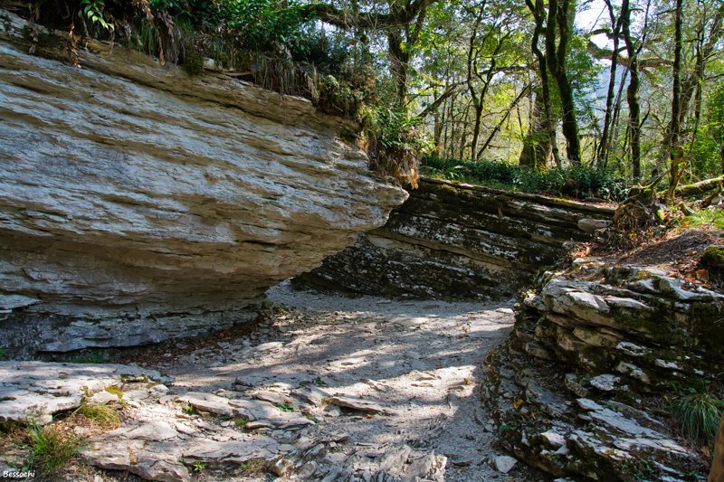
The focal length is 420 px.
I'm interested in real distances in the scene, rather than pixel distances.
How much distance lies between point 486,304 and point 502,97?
36.6 ft

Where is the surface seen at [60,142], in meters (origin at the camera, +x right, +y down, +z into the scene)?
(-3.49, -1.14, 4.84)

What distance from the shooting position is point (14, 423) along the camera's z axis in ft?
10.5

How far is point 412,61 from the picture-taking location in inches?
553

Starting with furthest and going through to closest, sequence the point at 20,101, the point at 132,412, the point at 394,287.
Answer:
the point at 394,287
the point at 20,101
the point at 132,412

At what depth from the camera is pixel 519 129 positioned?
18.8 meters

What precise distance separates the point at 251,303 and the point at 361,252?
3125 millimetres

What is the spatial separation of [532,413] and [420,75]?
12.8 meters

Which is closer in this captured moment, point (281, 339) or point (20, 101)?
point (20, 101)

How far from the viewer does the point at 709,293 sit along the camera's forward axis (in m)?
3.80

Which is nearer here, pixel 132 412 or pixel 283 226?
pixel 132 412

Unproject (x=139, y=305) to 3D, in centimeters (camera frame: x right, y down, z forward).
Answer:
(-362, 105, 681)

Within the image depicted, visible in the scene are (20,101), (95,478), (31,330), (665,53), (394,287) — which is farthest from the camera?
(665,53)

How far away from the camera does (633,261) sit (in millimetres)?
5211

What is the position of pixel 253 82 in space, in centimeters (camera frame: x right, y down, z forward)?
(-156, -228, 601)

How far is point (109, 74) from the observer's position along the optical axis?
5078mm

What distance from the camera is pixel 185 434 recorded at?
3.71m

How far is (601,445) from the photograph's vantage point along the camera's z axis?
3.07m

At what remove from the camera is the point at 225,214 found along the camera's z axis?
20.3ft

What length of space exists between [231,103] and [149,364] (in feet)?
13.3

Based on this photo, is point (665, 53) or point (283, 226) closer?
point (283, 226)

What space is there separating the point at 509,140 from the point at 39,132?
18.8 metres

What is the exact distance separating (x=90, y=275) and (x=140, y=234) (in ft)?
3.88
